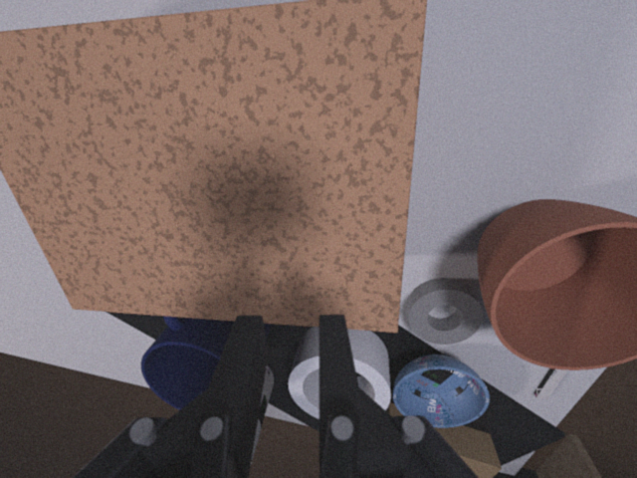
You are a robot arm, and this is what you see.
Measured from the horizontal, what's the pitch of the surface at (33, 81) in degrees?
0
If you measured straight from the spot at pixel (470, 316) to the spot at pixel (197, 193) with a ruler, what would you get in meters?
0.26
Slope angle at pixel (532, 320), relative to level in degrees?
79
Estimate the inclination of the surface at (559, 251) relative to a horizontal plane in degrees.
0
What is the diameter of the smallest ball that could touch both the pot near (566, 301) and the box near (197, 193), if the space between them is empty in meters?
0.06
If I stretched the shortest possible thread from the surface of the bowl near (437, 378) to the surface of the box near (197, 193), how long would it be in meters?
0.11
